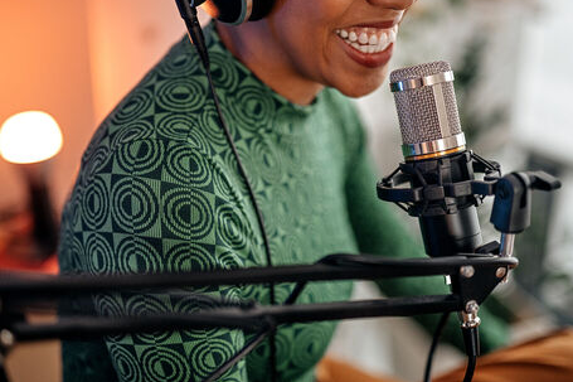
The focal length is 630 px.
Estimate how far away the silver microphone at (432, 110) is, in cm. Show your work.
Edges: (419, 64), (437, 157)
Actual size parallel to the image plane ~ 8.3 cm
Size in pixels = sqrt((437 - 419)**2 + (157 - 64)**2) = 95 px
Depth = focal length * actual size / size in pixels = 630 * 8.3 / 95 = 55.0 cm
